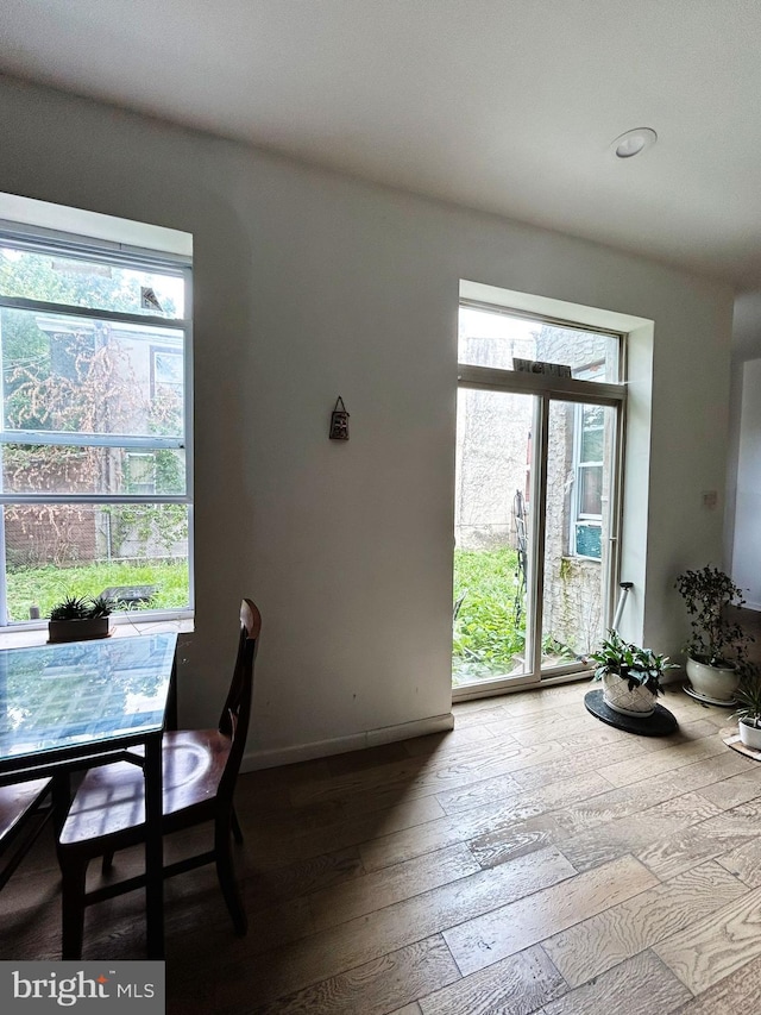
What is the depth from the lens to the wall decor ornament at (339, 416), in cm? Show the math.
Opposite edges: (340, 395), (339, 442)
True size across the view ≈ 22.3 cm
Apparent size = √((340 − 339)² + (442 − 395)²) = 47 px
Focal length ≈ 400 px
Depth = focal length × true size ÷ apparent size = 400 × 22.3 ÷ 47 = 189.8 cm
